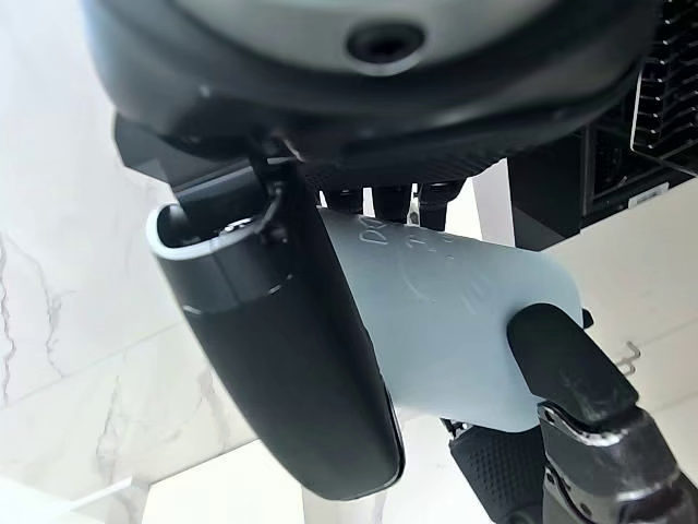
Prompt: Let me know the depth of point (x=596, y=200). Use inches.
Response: Approximately 16.2in.

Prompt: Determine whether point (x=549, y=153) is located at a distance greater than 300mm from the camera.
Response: Yes.

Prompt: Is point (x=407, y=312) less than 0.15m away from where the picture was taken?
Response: Yes.

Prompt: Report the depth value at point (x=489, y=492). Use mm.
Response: Approximately 155mm.

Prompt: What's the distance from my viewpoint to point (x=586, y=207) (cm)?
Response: Approximately 41.7cm.

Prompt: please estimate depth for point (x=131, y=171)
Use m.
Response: Approximately 0.438m.

